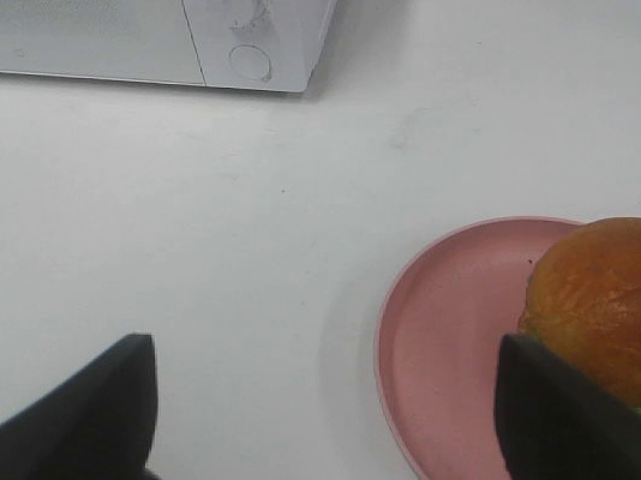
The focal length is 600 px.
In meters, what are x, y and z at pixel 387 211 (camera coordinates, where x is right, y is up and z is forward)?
(0.050, 0.021, 0.451)

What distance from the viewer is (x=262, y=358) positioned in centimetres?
38.5

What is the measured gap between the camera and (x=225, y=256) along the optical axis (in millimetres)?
438

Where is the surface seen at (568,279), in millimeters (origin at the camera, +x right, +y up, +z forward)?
(126, -20, 305)

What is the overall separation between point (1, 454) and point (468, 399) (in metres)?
0.316

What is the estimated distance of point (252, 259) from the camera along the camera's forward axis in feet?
1.423

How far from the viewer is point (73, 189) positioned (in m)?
0.491

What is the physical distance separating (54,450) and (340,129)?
0.456 meters

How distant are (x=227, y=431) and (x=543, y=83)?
39.8 centimetres

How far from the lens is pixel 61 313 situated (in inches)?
16.45

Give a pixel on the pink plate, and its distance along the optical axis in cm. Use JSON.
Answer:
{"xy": [448, 316], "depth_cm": 39.1}

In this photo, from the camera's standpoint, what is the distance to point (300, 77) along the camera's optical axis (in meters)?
0.509

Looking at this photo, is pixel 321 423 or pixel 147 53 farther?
pixel 147 53

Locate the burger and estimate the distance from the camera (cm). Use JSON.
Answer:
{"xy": [622, 307], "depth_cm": 28.6}

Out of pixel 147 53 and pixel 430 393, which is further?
pixel 147 53

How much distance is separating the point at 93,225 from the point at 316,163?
18.1cm

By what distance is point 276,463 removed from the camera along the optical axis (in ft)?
1.128

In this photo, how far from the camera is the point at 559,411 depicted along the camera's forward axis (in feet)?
0.312

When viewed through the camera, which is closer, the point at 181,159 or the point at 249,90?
the point at 181,159
